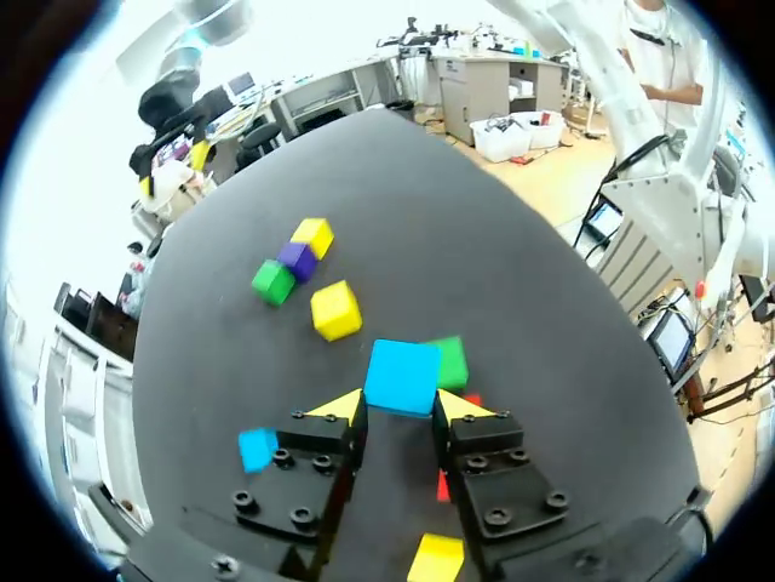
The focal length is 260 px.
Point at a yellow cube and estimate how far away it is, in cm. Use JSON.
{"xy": [337, 320], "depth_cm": 20.2}
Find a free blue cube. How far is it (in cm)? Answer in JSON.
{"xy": [402, 375], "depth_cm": 11.7}
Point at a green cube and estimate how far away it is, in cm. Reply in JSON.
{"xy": [273, 281], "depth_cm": 23.4}
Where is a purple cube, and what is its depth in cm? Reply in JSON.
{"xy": [297, 255], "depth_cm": 24.3}
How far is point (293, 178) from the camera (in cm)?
39.3
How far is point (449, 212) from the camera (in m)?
0.278
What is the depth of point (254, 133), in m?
1.361
